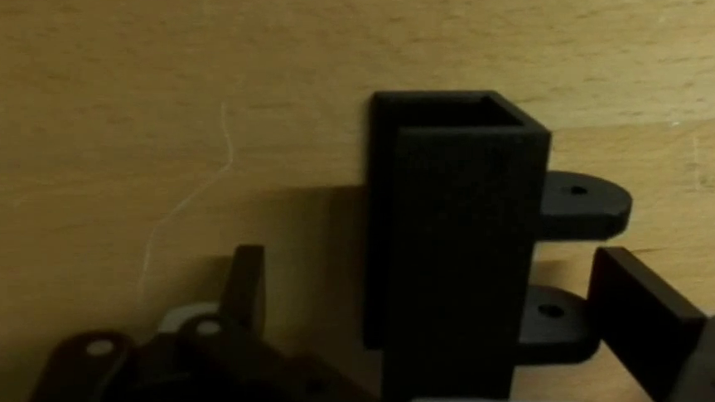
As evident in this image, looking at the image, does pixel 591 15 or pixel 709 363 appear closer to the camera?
pixel 709 363

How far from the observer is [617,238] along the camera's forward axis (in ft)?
0.58

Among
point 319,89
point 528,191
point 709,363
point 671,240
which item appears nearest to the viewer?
point 709,363

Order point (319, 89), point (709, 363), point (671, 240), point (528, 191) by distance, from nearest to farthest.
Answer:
point (709, 363)
point (528, 191)
point (319, 89)
point (671, 240)

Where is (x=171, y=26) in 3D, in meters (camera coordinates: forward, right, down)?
(0.139, -0.044, -0.041)

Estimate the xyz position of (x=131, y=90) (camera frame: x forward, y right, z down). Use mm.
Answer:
(144, -55, -27)

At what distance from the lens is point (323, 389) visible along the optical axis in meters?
0.09

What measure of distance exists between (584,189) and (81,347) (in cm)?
11.6

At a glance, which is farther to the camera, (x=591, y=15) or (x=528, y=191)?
(x=591, y=15)

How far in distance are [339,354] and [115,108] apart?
9.5 cm

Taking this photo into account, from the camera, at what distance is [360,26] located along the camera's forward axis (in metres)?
0.14

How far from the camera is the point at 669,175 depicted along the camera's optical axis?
17.1 centimetres

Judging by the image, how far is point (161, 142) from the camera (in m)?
0.15

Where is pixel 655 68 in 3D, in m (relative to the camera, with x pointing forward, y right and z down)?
(0.158, 0.075, -0.034)

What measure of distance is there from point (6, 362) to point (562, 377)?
166mm

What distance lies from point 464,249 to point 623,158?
63 mm

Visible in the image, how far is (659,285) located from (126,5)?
136 mm

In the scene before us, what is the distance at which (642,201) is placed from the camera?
174mm

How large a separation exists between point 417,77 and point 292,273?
0.06 metres

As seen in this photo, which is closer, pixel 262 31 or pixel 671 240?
pixel 262 31

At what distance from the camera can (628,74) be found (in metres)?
0.16

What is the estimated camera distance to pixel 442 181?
4.97 inches

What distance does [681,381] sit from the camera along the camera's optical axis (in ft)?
0.32
